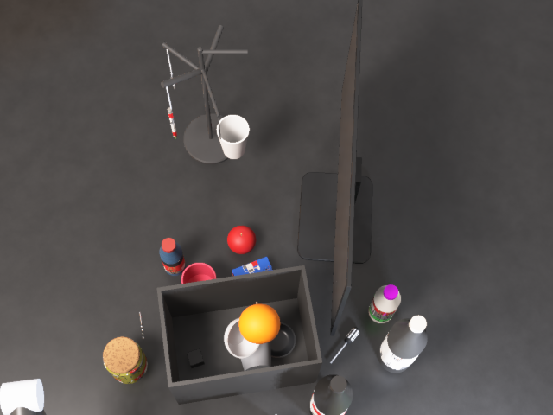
From the camera's viewpoint, the closer of the surface at 50,115 and the jar at 124,360 is the jar at 124,360.
Relative to the camera, the bottle at 403,344 sits at a depth of 166 cm.
Relative to the camera, the surface at 247,288 sits at a depth of 176 cm.
The range from the camera to the cup at 233,133 is 188 cm.
Behind the surface at 308,380, at a greater camera distance, sits the surface at 52,5, by 38 cm.
